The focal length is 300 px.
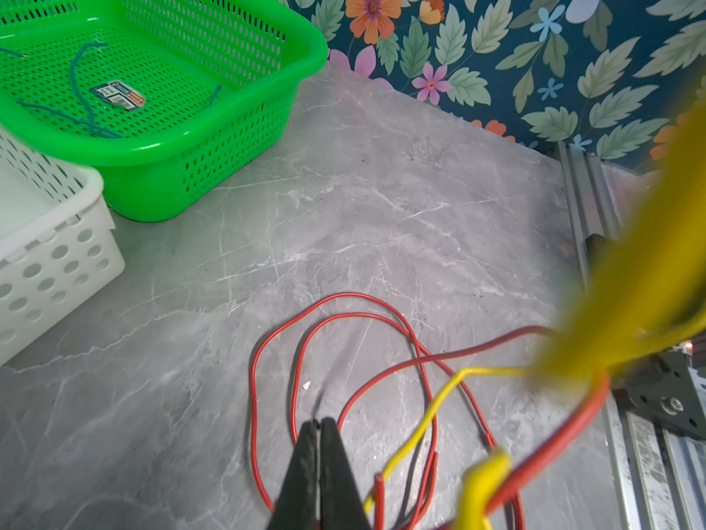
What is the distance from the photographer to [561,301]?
0.326 meters

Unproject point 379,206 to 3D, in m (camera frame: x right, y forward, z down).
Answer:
(0.027, 0.328, -0.059)

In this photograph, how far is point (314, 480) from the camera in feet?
0.221

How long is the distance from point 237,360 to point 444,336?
170 mm

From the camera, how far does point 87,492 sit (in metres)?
0.142

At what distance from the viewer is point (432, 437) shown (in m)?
0.210

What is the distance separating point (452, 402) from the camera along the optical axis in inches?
9.05

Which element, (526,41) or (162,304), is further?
(526,41)

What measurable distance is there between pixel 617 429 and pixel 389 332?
194mm

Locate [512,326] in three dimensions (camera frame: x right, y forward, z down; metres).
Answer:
(0.144, 0.288, 0.053)

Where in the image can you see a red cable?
(350, 294)

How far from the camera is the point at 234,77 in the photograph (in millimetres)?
356

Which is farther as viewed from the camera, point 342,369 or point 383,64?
point 383,64

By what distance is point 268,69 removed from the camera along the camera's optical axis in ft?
1.095

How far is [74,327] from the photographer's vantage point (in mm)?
180

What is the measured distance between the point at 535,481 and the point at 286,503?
0.228 meters

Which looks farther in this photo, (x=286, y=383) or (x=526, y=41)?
(x=526, y=41)

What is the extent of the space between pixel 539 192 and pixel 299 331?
0.387 meters
